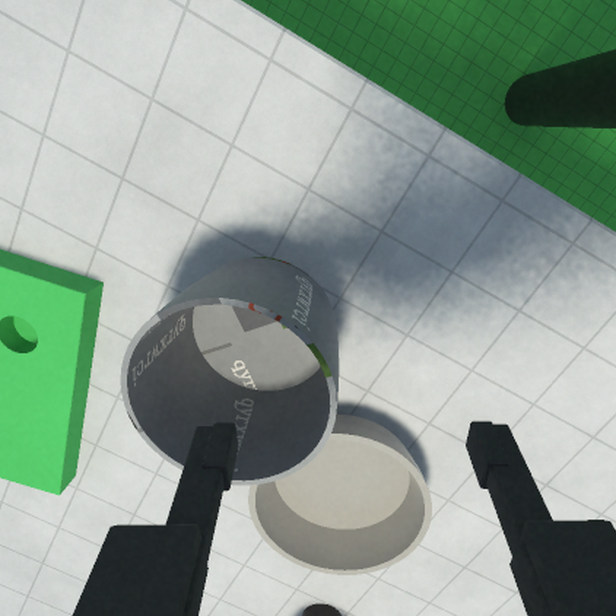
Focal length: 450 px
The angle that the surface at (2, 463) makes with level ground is 0°.
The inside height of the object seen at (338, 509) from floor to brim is 2.7 cm.
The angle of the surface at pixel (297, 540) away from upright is 15°.
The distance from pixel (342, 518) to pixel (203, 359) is 15.8 cm.
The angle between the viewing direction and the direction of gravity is 24°.
